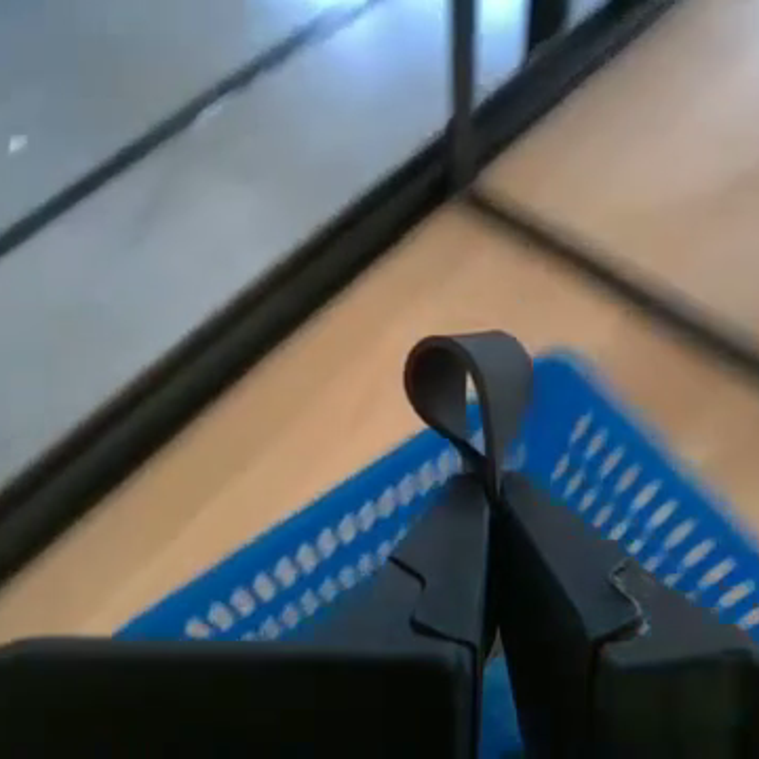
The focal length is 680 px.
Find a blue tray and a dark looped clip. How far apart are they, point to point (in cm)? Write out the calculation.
Blue tray: at (591, 454), depth ≈ 21.3 cm
Dark looped clip: at (483, 357), depth ≈ 10.8 cm
Difference in the image plane ≈ 5.0 cm
Depth difference = 21.3 − 10.8 = 10.5 cm
Straight-line distance = √(difference in the image plane² + depth difference²) = √(5.0² + 10.5²) = 11.6 cm
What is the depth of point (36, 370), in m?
1.322
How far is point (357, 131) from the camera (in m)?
1.633
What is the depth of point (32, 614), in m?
0.234
